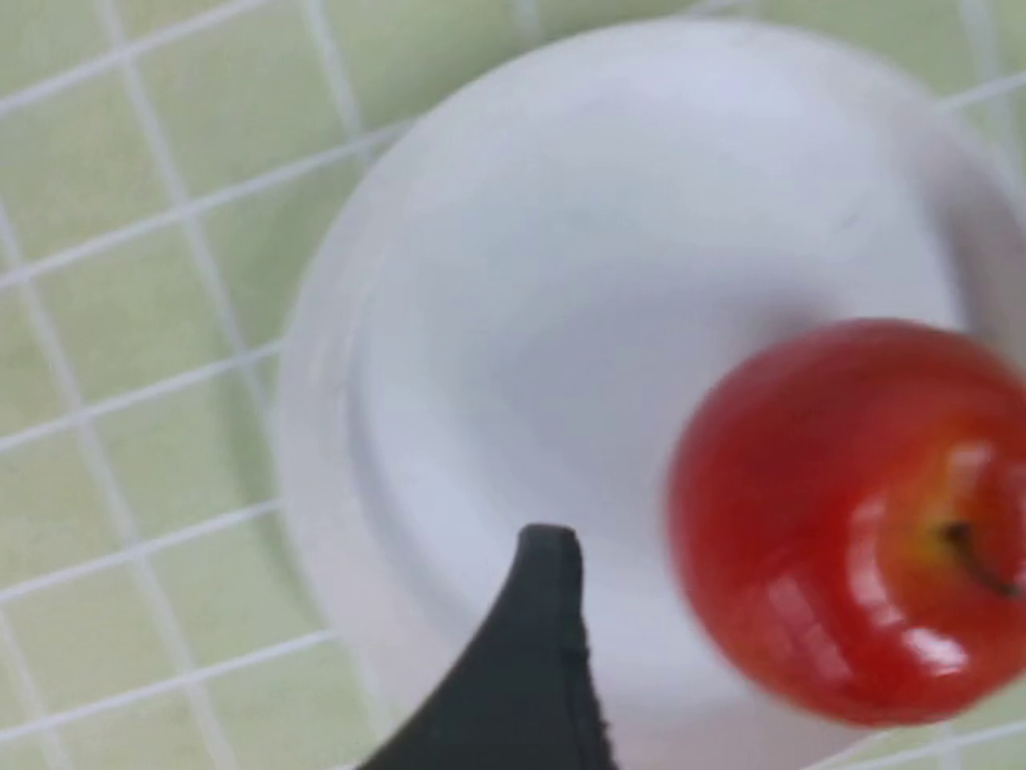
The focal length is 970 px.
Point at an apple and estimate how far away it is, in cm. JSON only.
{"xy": [845, 506], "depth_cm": 17.5}
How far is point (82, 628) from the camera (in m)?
0.28
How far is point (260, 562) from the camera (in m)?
0.27
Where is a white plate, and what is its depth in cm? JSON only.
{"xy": [664, 196], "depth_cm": 23.4}
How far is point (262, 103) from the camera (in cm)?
24.1
